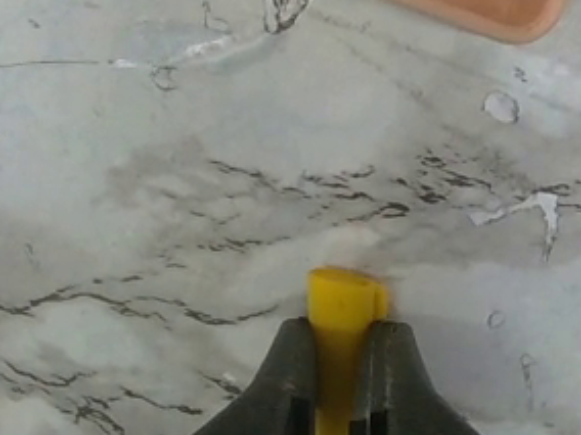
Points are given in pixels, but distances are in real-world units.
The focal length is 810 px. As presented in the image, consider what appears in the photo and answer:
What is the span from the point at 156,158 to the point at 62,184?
0.019 meters

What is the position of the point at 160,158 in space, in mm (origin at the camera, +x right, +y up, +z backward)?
(-23, 11, -150)

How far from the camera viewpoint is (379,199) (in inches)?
5.72

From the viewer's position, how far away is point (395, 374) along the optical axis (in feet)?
0.360

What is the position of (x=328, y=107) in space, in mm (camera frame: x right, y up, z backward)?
(7, 19, -143)

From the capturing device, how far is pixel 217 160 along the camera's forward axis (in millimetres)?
149

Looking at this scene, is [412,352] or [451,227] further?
[451,227]

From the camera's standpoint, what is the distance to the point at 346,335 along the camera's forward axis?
0.146m

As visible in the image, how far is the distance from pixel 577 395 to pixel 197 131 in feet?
0.284

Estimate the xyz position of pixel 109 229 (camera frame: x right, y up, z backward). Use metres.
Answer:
(-0.033, -0.002, -0.155)

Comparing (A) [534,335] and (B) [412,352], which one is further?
(A) [534,335]

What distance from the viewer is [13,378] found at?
166 mm

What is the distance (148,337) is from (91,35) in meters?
0.057

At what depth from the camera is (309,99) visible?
0.143 meters

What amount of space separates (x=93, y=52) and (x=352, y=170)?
5.0 centimetres

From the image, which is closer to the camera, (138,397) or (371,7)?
(371,7)

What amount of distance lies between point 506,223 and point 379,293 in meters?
0.026

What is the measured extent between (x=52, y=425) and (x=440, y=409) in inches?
3.87

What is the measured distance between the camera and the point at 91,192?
0.505 ft

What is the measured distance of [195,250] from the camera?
0.153 m

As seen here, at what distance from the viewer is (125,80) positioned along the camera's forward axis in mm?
148
